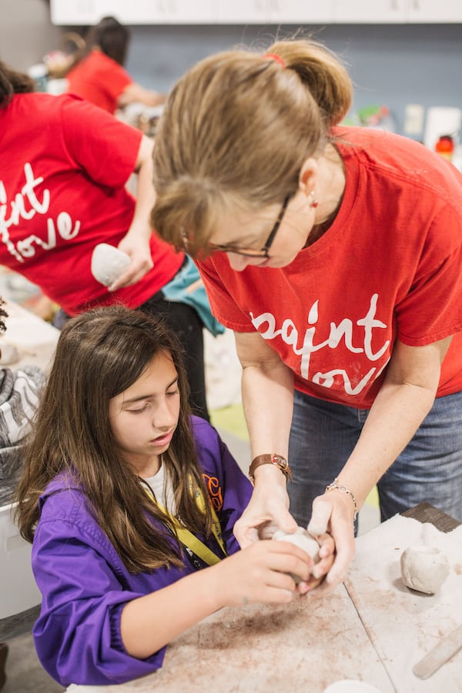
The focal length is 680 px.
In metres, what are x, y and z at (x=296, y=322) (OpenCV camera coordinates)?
(0.10, -0.04, 1.09)

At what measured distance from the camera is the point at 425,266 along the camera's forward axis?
3.09 feet

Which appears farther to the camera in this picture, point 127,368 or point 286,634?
point 127,368

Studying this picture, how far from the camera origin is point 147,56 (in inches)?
202

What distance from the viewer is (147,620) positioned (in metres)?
0.90

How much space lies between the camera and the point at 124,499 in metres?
1.14

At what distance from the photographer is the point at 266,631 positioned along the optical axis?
38.1 inches

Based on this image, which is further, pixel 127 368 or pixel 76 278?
pixel 76 278

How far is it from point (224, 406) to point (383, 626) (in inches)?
80.2

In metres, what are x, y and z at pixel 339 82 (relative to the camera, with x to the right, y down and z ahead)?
(0.14, -0.34, 0.87)

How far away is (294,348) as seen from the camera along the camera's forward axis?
1.13 m

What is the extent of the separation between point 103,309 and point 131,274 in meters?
0.39

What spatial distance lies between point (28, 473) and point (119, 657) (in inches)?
16.6

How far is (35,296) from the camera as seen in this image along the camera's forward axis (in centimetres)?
330

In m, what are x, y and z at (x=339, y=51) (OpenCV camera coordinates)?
(0.58, -1.59, 3.67)

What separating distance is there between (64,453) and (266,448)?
35 cm

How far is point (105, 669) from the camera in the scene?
0.89m

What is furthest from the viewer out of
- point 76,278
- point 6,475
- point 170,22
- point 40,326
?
point 170,22

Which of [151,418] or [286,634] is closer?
[286,634]

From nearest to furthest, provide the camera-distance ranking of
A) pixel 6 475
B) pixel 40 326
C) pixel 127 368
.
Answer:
pixel 127 368, pixel 6 475, pixel 40 326

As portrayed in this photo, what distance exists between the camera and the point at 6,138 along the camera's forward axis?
5.06 feet

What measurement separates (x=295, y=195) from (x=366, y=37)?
315cm

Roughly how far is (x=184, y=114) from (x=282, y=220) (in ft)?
0.55
